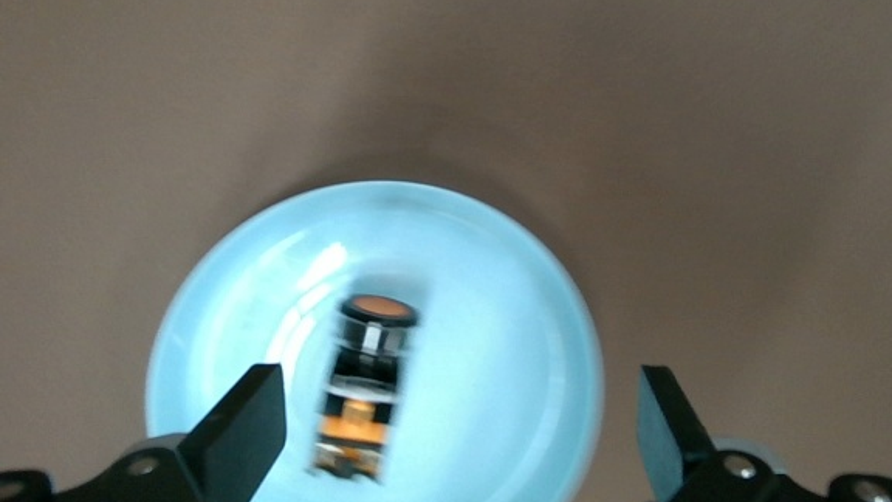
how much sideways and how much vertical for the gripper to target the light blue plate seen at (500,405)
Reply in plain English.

You point straight at the light blue plate after moving 10 millimetres to the right and 52 millimetres down.

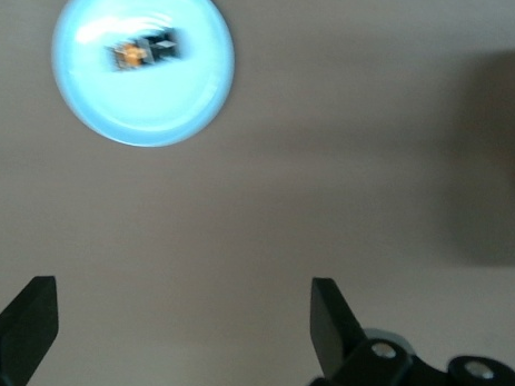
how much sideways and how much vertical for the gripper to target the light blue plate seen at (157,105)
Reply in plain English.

You point straight at the light blue plate after moving 50 millimetres to the left and 71 millimetres up.

